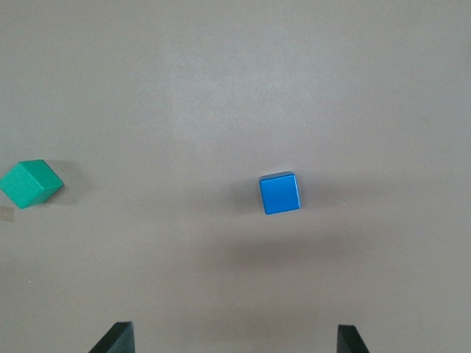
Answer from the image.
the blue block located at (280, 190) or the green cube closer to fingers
the blue block

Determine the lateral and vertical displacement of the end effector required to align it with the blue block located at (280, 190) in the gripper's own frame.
39 mm to the right, 44 mm up

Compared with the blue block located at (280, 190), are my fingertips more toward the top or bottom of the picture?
bottom

